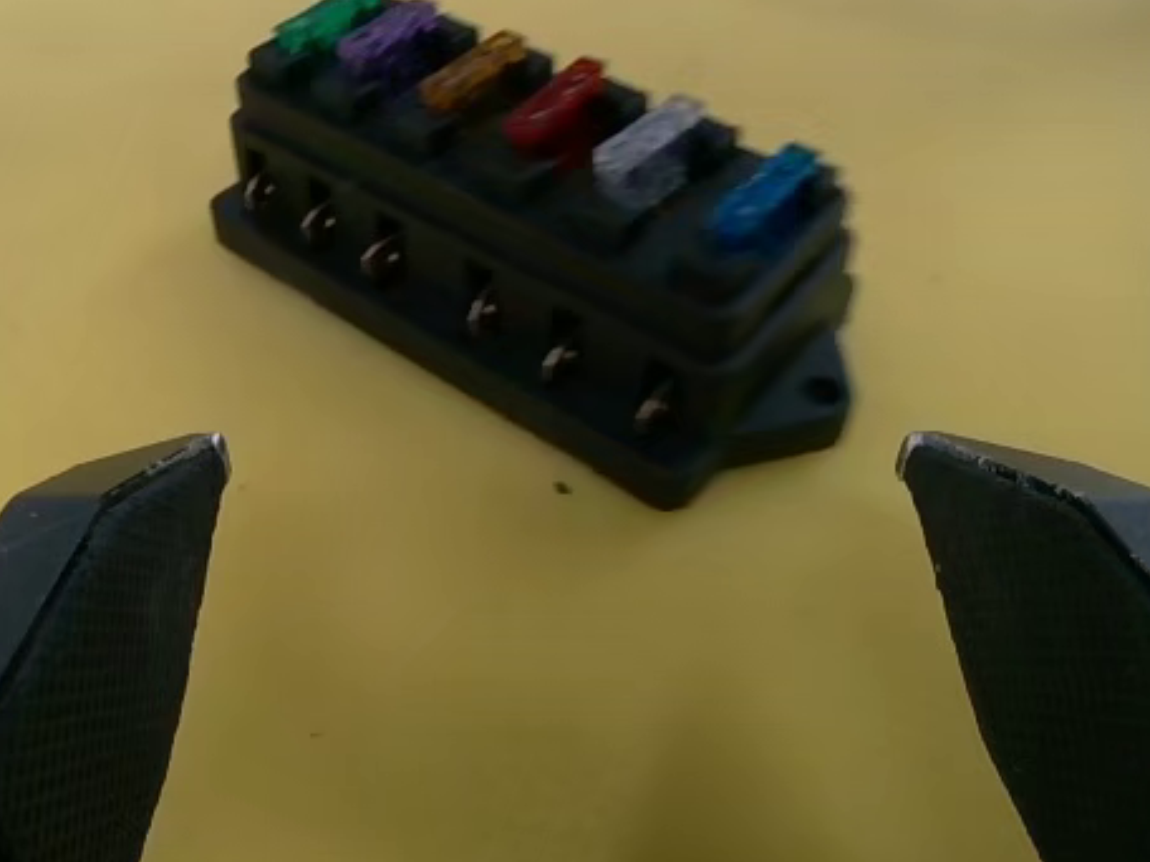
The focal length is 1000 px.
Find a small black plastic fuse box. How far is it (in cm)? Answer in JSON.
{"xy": [563, 240], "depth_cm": 13.3}
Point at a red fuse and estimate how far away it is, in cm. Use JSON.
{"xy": [548, 127], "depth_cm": 14.2}
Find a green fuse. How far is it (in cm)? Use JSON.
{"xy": [316, 26], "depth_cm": 16.1}
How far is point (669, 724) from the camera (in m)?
0.108
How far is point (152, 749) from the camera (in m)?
0.081
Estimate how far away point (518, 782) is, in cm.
10.4
